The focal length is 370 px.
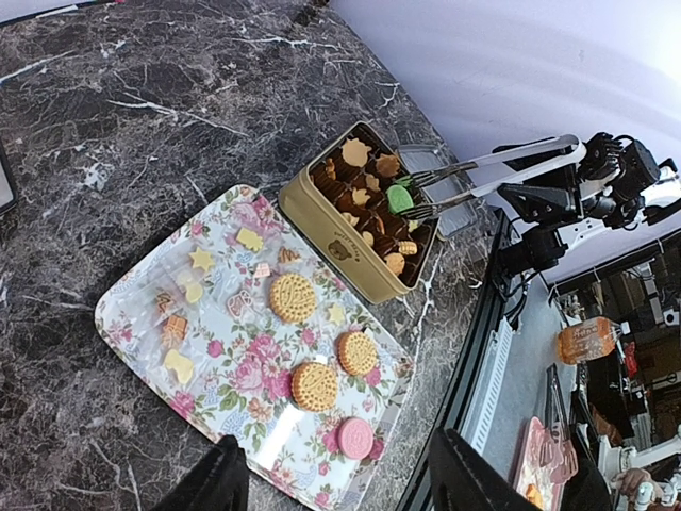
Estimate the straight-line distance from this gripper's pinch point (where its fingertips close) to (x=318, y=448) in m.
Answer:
0.255

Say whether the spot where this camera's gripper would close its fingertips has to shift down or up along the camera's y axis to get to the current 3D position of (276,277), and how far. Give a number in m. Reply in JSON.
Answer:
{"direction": "up", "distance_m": 0.034}

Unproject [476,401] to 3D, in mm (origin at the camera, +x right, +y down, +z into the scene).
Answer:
(222, 222, 500)

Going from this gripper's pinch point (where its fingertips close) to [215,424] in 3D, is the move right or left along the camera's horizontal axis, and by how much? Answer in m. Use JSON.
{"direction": "left", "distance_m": 0.096}

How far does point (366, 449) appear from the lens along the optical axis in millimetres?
338

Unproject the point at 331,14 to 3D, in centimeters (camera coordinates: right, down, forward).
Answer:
(0.0, -55.7, 71.5)

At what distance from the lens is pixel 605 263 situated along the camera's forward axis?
78.7 cm

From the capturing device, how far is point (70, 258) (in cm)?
23.9

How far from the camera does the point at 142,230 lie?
11.37 inches

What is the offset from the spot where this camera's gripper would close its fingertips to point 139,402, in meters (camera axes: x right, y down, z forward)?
(-0.148, 0.057, 0.144)

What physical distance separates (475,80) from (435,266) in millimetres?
502

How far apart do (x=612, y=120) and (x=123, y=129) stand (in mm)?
914

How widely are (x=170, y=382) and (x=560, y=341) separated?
3.101 ft

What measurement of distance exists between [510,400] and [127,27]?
0.824 m

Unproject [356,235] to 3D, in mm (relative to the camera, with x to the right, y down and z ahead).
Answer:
(27, -22, 386)

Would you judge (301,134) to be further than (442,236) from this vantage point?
No

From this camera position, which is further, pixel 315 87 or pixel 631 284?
pixel 631 284

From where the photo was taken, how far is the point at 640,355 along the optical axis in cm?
343.4

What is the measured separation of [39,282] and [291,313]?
0.738 ft

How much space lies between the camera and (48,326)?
211 millimetres

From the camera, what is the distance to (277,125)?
17.78 inches

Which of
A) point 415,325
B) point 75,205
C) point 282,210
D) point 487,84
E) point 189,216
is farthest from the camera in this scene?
point 487,84

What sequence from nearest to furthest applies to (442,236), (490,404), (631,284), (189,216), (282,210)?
1. (189,216)
2. (282,210)
3. (490,404)
4. (442,236)
5. (631,284)

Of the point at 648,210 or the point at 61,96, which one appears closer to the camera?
the point at 61,96

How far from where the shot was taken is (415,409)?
1.366 feet

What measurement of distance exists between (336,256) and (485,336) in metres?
0.342

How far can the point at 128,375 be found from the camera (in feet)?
0.784
